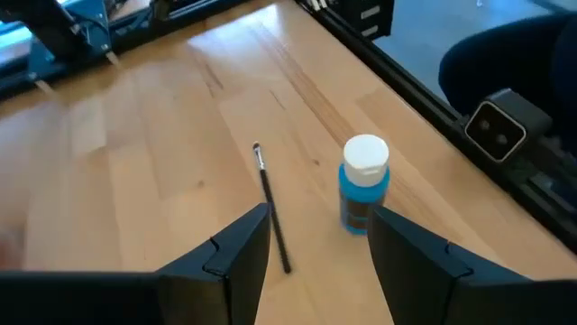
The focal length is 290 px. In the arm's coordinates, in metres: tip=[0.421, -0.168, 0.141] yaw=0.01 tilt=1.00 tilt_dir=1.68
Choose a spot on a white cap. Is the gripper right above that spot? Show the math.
White cap: at (365, 152)
Where the gripper would land: (334, 300)
Gap right in the picture ~ 0.029 m
Gap up in the picture ~ 0.061 m
Picture right, in the arm's axes = (cos(yaw), sin(yaw)) = (cos(0.01), sin(0.01)) = (1.000, 0.010)
Picture up, in the arm's axes = (-sin(yaw), cos(yaw)) = (-0.010, 1.000)
Move = gap right * picture right + gap up * picture up = 0.029 * (1.000, 0.010) + 0.061 * (-0.010, 1.000) = (0.028, 0.061) m
New position = tip + move = (0.421, -0.168) + (0.028, 0.061) = (0.449, -0.107) m
Length of the move = sqrt(0.028**2 + 0.061**2) = 0.067 m
Lined up (within 0.02 m)? 0.067 >= 0.02, so no
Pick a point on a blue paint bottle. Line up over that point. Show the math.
Blue paint bottle: at (363, 170)
Where the gripper would land: (334, 300)
Gap right in the picture ~ 0.025 m
Gap up in the picture ~ 0.049 m
Picture right, in the arm's axes = (cos(yaw), sin(yaw)) = (cos(0.01), sin(0.01)) = (1.000, 0.010)
Picture up, in the arm's axes = (-sin(yaw), cos(yaw)) = (-0.010, 1.000)
Move = gap right * picture right + gap up * picture up = 0.025 * (1.000, 0.010) + 0.049 * (-0.010, 1.000) = (0.025, 0.049) m
New position = tip + move = (0.421, -0.168) + (0.025, 0.049) = (0.446, -0.119) m
Length of the move = sqrt(0.025**2 + 0.049**2) = 0.055 m
Already lined up (within 0.02 m)? 0.055 >= 0.02, so no
